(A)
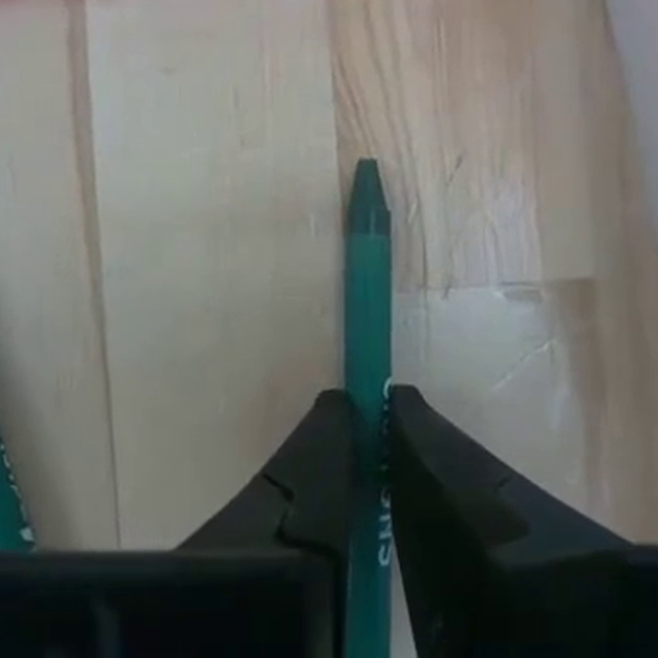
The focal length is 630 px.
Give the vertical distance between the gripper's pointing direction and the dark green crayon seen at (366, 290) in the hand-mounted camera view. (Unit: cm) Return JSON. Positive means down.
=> {"down_cm": -2.6}
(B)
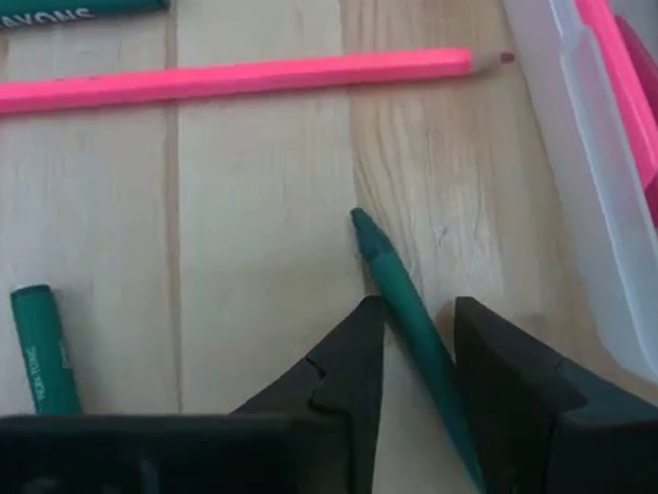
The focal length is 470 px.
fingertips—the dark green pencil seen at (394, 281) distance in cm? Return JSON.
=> {"value_cm": 1.7}
